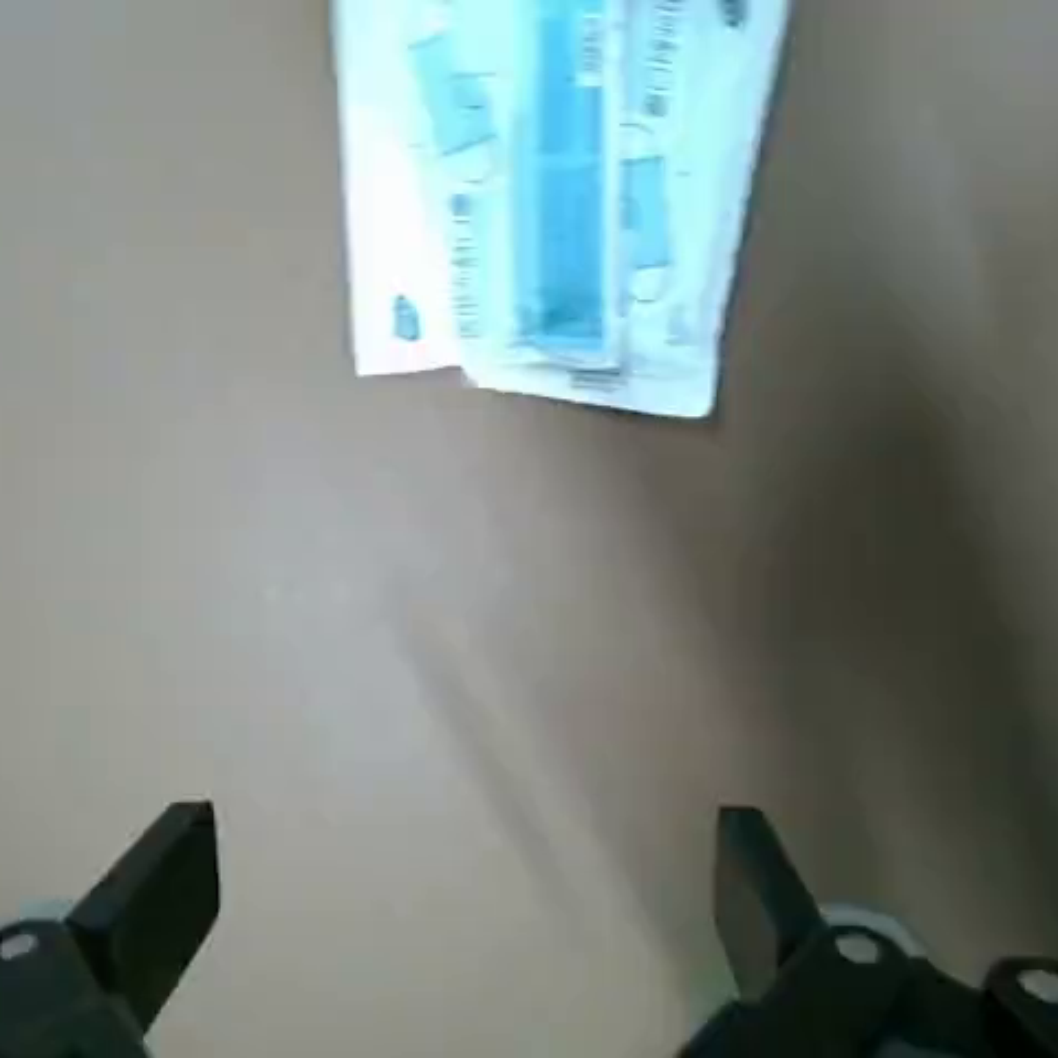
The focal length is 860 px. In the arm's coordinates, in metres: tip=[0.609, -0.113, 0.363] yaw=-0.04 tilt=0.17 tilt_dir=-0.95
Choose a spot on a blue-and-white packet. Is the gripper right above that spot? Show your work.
Blue-and-white packet: pixel (552, 199)
Going straight down, the gripper lands at: (450, 469)
Error right in the image ≈ 0.058 m
Error up in the image ≈ 0.148 m
Image right, in the arm's axes = (cos(yaw), sin(yaw)) = (cos(-0.04), sin(-0.04)) = (0.999, -0.040)
Image up, in the arm's axes = (-sin(yaw), cos(yaw)) = (0.040, 0.999)
Move = error right · image right + error up · image up = 0.058 · (0.999, -0.040) + 0.148 · (0.040, 0.999) = (0.064, 0.146) m
Target = tip + move = (0.609, -0.113) + (0.064, 0.146) = (0.673, 0.033) m
Length of the move = √(0.064² + 0.146²) = 0.159 m
Lined up (within 0.02 m)? 0.159 ≥ 0.02, so no
